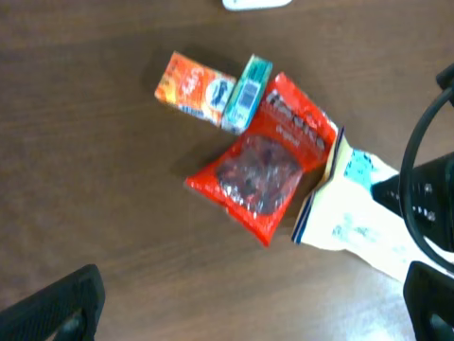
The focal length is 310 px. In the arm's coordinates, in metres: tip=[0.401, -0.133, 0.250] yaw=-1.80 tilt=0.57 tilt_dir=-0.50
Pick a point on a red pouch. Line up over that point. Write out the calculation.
Red pouch: at (248, 181)
Going straight down, the gripper lands at: (217, 220)
Error right in the picture ≈ 0.030 m
Error up in the picture ≈ 0.044 m
Picture right, in the arm's axes = (cos(yaw), sin(yaw)) = (cos(-1.80), sin(-1.80)) = (-0.227, -0.974)
Picture up, in the arm's axes = (-sin(yaw), cos(yaw)) = (0.974, -0.227)
Move = error right × picture right + error up × picture up = 0.030 × (-0.227, -0.974) + 0.044 × (0.974, -0.227) = (0.036, -0.039) m
Goal = tip + move = (0.401, -0.133) + (0.036, -0.039) = (0.437, -0.172) m
Distance to move = √(0.036² + (-0.039)²) = 0.053 m
Lined up before moving (within 0.02 m)? 0.053 ≥ 0.02, so no
